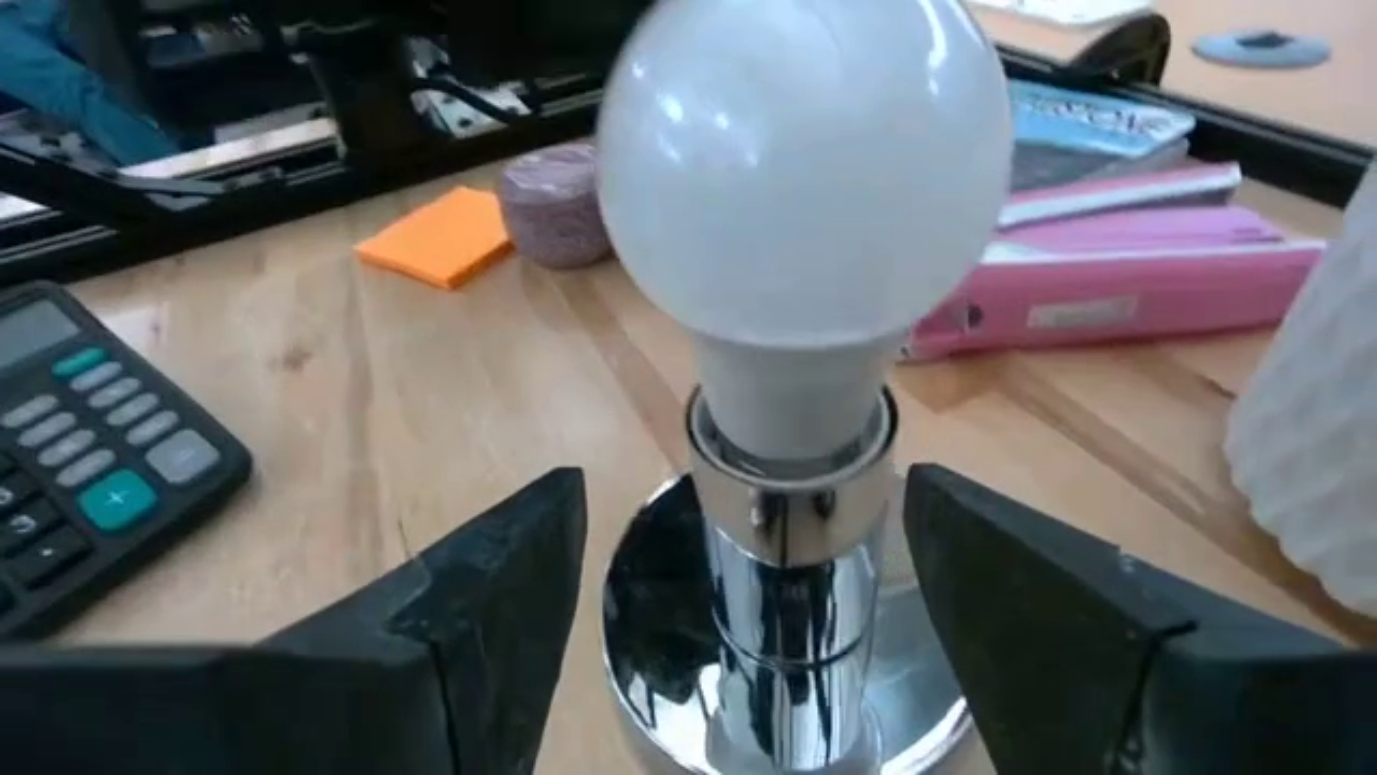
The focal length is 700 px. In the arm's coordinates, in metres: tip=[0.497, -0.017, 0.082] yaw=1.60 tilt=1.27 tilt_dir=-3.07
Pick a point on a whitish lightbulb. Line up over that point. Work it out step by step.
Whitish lightbulb: pixel (801, 171)
Where the gripper would land: (755, 501)
Gap right in the image ≈ 0.009 m
Gap up in the image ≈ -0.010 m (measured parallel to the ground, though from here the point appears above the landing spot)
Image right, in the arm's axes = (cos(yaw), sin(yaw)) = (cos(1.60), sin(1.60)) = (-0.029, 1.000)
Image up, in the arm's axes = (-sin(yaw), cos(yaw)) = (-1.000, -0.029)
Move = gap right · image right + gap up · image up = 0.009 · (-0.029, 1.000) + (-0.010) · (-1.000, -0.029) = (0.010, 0.009) m
Target = tip + move = (0.497, -0.017) + (0.010, 0.009) = (0.507, -0.008) m
Distance to move = √(0.010² + 0.009²) = 0.013 m
Lined up already (within 0.02 m)? 0.013 < 0.02, so yes
